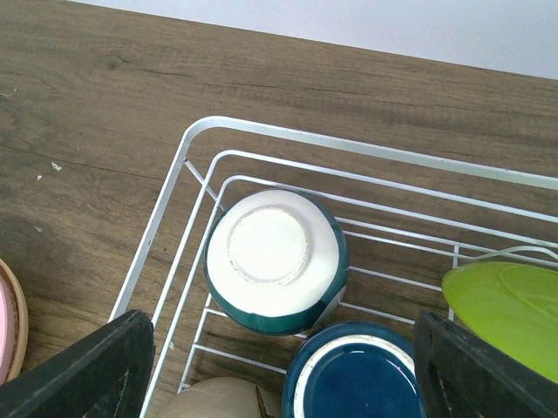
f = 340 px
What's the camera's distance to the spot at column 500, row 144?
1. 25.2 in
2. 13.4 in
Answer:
2
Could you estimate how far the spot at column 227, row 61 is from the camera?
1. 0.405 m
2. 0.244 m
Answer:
1
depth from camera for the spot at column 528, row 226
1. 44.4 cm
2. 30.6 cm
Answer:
2
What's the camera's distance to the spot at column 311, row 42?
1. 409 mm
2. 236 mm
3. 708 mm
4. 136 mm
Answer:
1
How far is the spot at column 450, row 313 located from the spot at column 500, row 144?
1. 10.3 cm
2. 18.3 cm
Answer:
2
